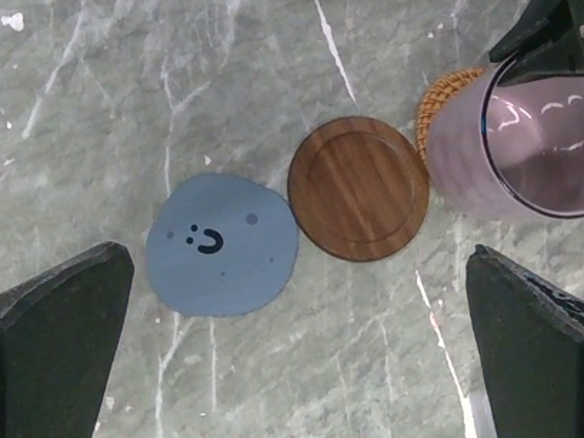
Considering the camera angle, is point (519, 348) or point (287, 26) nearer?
point (519, 348)

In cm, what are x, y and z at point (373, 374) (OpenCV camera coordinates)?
(4.9, 9.3, 37.3)

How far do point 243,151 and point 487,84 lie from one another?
0.149m

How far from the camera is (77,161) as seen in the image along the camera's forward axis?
0.353m

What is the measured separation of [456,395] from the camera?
382mm

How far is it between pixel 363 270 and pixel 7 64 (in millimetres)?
239

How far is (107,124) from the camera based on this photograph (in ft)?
1.178

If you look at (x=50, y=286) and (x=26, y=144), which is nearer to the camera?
(x=50, y=286)

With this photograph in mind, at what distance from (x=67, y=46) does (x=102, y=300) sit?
0.270 m

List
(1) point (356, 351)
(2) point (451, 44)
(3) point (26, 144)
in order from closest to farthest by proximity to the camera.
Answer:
(3) point (26, 144)
(1) point (356, 351)
(2) point (451, 44)

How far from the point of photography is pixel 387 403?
37.3 centimetres

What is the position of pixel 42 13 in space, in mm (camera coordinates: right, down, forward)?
(-146, -120, 358)

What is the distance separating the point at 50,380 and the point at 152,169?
0.854 feet

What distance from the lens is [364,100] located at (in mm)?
393

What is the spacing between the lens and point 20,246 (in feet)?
1.123

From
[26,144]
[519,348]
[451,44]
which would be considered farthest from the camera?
[451,44]

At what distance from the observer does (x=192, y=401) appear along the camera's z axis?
351mm

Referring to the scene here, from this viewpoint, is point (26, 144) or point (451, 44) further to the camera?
point (451, 44)

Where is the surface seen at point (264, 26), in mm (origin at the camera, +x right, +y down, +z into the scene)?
(-17, -122, 385)

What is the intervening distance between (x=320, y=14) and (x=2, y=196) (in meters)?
0.220

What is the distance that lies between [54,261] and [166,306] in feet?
0.214

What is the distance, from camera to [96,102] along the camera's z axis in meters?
0.359

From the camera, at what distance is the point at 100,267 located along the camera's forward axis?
0.132 metres
